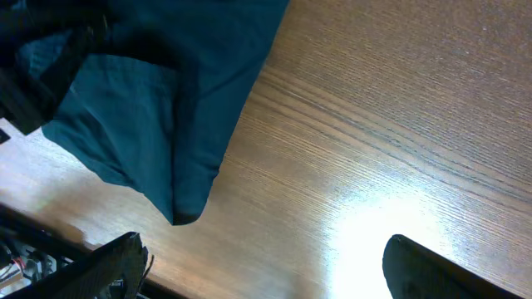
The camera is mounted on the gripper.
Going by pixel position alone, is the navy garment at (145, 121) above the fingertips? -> Yes.
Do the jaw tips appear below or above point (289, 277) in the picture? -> The jaw tips appear above point (289, 277) in the picture.
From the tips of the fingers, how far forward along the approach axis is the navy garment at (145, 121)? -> 16.9 cm or so.
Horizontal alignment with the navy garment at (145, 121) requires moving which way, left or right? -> My answer: left.
